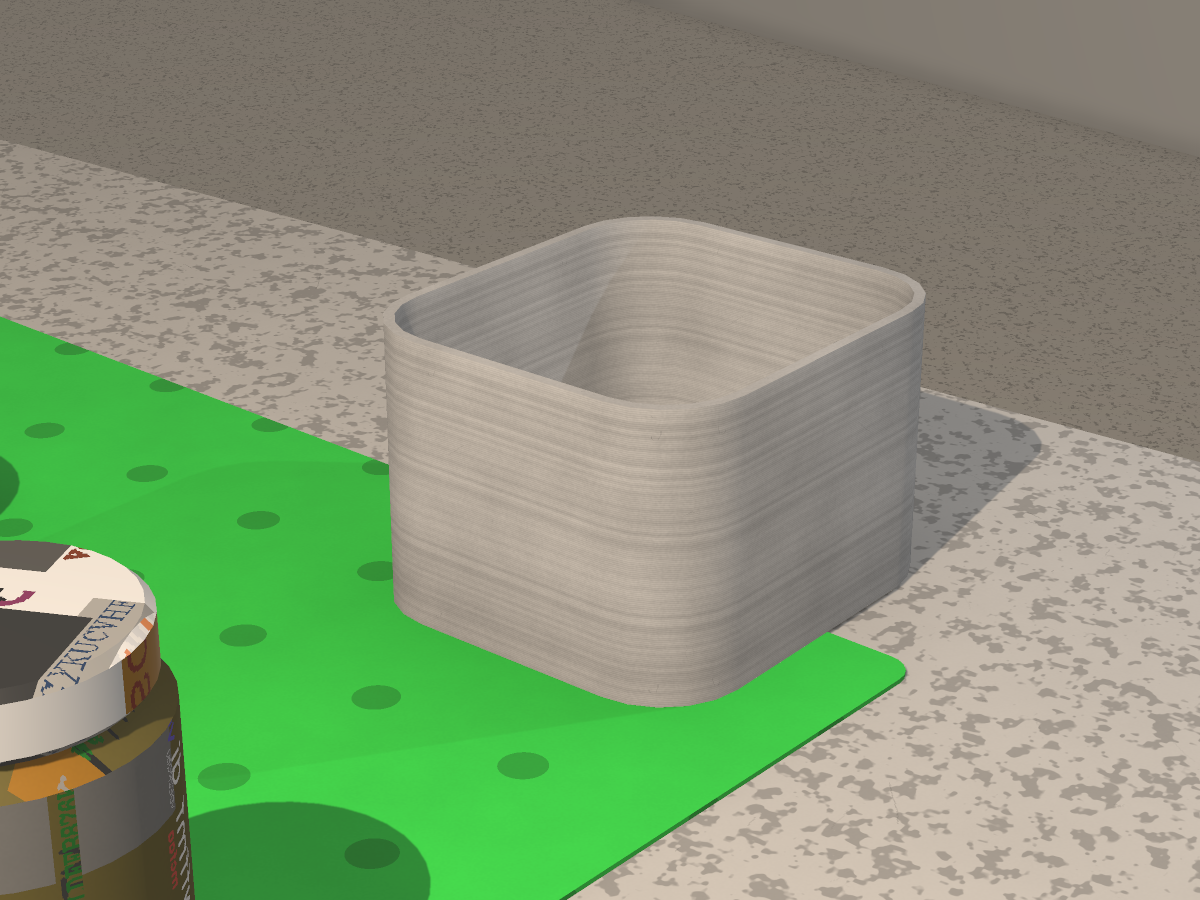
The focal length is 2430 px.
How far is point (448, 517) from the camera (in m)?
0.66
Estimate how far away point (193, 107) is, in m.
3.78
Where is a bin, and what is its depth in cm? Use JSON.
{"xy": [652, 495], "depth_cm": 61.1}
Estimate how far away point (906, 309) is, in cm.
66.6
